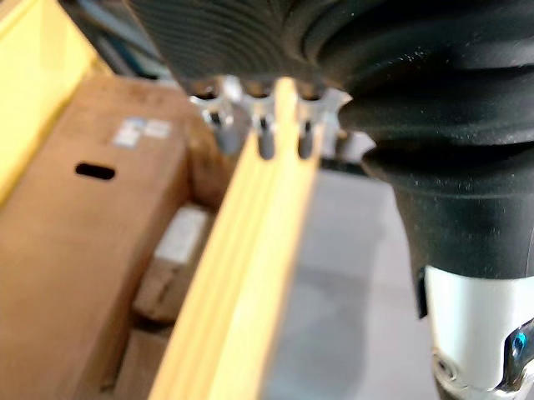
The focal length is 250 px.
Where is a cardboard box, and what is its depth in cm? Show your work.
Location: (168, 278)
Edges: (151, 319), (195, 207)
Span in the image = sqrt((195 - 151)**2 + (319 - 207)**2) = 120 px
True span ~ 20.9 cm
Distance = focal length * true span / span in the image = 250 * 20.9 / 120 = 43.5 cm
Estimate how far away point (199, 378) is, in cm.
20.9
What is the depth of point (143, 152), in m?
0.473
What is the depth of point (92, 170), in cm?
46.5
